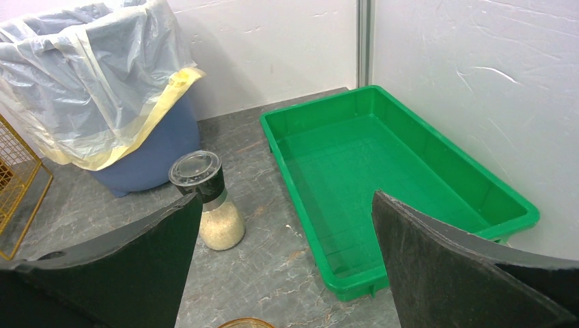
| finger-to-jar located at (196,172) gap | 8.5 inches |
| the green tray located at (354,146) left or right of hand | right |
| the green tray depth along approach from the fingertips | 11.3 inches |
